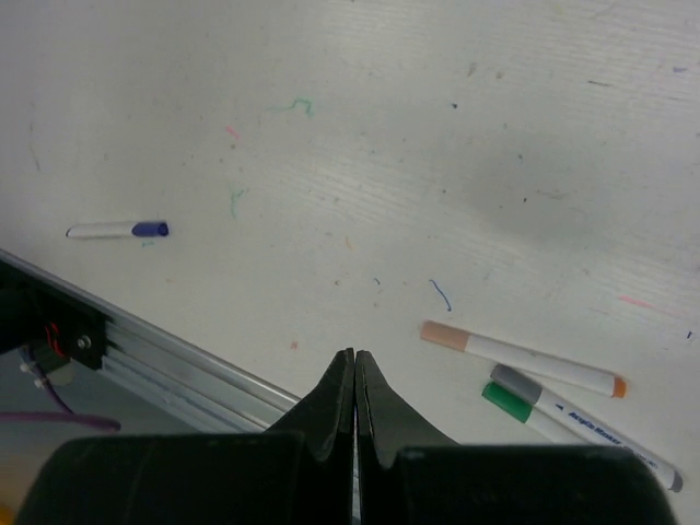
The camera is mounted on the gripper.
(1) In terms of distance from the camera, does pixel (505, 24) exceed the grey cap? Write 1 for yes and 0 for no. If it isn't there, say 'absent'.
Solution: 0
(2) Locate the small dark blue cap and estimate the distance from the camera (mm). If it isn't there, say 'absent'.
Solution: (149, 230), 358 millimeters
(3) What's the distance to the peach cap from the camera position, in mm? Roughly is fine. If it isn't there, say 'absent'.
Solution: 284 millimeters
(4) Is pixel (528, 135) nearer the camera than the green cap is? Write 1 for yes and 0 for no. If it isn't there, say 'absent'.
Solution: 1
